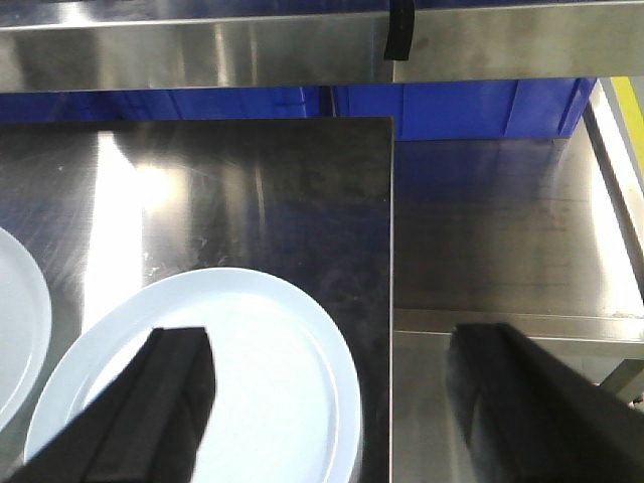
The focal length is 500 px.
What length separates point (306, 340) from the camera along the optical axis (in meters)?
0.312

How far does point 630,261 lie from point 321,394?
27.11 inches

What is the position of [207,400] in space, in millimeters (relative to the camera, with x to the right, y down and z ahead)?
(-23, 36, 102)

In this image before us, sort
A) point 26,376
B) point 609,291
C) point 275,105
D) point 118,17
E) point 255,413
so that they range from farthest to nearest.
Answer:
point 275,105 > point 609,291 > point 118,17 > point 26,376 > point 255,413

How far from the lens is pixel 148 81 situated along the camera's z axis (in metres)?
0.412

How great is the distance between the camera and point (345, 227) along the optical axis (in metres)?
0.369

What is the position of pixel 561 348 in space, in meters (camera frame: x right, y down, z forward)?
(0.341, 0.176, 0.721)

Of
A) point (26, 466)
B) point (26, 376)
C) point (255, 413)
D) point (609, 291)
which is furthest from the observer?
point (609, 291)

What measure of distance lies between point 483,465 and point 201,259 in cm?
30.0

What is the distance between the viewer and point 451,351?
0.109m

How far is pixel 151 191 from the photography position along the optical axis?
415 mm

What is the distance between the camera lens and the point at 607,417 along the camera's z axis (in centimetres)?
7.4

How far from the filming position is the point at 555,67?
36.6cm

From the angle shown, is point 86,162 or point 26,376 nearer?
point 26,376

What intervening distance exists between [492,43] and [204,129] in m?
0.250

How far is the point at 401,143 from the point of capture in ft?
3.345

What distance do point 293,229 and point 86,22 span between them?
0.221 metres

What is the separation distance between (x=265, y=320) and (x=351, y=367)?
71 mm

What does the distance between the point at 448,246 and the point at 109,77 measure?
60.3 cm

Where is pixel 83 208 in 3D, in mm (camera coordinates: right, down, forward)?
(-194, -13, 410)

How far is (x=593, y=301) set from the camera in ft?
2.457

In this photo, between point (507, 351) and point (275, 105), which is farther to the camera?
point (275, 105)

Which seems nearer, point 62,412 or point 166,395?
point 166,395
